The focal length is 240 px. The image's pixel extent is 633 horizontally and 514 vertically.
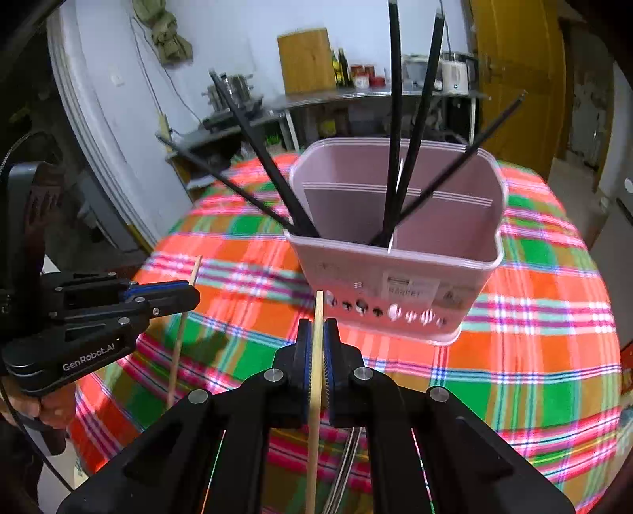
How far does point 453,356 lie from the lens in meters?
0.182

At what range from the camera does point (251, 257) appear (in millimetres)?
313

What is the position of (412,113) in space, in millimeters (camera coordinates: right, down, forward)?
(622, -967, 1236)

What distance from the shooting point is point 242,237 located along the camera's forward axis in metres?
0.345

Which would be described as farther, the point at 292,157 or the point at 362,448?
the point at 292,157

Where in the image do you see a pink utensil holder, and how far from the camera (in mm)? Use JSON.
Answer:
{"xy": [400, 253], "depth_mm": 135}

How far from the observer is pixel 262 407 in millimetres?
65

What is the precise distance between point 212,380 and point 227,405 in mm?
182

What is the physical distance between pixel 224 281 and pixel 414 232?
23.1cm

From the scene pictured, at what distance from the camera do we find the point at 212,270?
31.4 centimetres

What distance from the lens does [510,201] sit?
279 mm

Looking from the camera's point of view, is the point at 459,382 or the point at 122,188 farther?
the point at 122,188

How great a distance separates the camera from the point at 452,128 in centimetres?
123.4

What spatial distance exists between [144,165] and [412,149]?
4.543 ft

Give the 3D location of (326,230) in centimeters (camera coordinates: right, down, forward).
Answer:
(1.0, -2.9, 20.0)

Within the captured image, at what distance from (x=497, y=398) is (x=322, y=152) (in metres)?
0.265

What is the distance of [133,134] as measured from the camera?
855 millimetres
